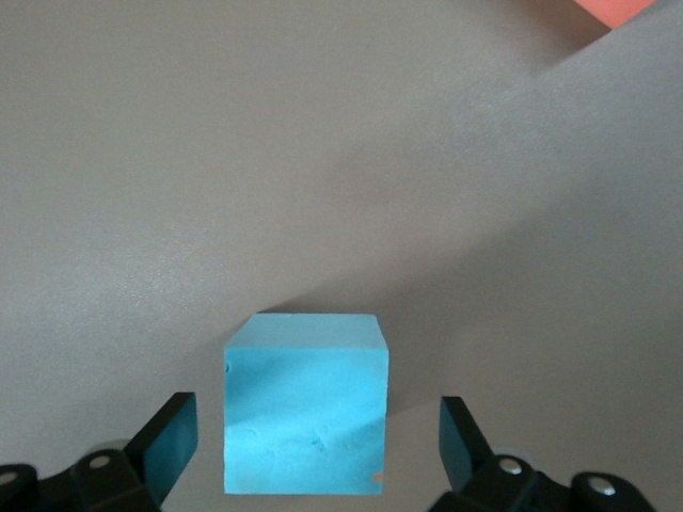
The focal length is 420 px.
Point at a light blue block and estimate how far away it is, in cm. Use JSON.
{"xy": [306, 376], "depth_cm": 15.2}
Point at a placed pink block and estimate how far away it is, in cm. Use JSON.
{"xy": [615, 18], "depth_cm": 19.0}
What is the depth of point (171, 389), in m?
0.211
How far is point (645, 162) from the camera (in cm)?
20.5
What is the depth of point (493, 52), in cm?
19.8
